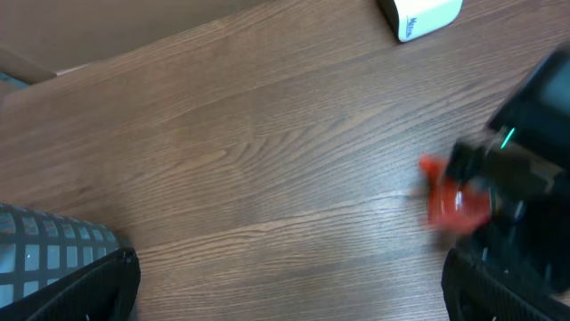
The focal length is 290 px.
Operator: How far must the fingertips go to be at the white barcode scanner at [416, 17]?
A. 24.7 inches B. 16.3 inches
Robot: B.
